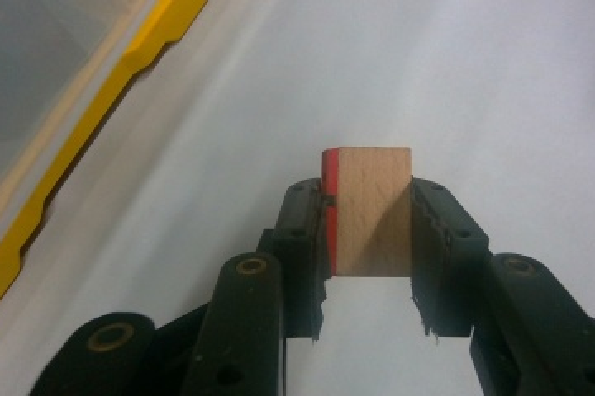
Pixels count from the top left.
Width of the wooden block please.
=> 1.7 cm or so.
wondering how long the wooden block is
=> Estimated 3.0 cm.
